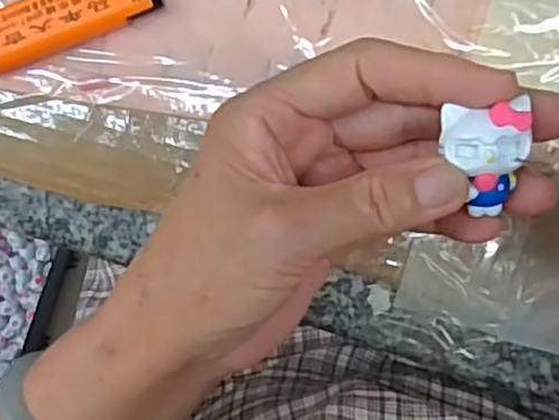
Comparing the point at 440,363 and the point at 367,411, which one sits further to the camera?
the point at 440,363

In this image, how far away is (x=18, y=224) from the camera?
31.6 centimetres

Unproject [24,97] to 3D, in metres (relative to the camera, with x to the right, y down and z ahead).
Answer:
(-0.110, -0.048, 0.306)

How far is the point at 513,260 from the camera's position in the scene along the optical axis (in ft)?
0.981

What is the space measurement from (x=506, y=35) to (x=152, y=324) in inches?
7.22

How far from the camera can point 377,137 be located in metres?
0.237

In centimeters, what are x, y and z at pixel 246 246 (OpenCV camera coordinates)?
(-1.0, 1.1, 20.6)

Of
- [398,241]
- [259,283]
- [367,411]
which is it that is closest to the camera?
[259,283]

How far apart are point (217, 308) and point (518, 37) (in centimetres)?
17.2

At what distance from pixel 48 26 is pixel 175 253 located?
5.22 inches

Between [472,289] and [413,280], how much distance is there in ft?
0.079

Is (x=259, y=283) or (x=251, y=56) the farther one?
(x=251, y=56)

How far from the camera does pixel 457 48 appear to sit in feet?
0.969

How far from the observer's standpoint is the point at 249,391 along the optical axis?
32.7cm

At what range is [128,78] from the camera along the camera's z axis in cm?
30.3

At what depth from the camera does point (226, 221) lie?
0.211 metres

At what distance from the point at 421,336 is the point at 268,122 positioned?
0.136 meters

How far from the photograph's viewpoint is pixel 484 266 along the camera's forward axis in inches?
11.79

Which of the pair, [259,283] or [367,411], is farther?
[367,411]

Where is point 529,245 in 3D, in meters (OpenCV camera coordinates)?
(0.101, 0.015, 0.298)

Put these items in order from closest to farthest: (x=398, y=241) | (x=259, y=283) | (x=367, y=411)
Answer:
(x=259, y=283)
(x=367, y=411)
(x=398, y=241)

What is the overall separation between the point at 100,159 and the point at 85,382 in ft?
0.359

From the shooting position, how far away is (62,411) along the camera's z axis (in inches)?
9.28
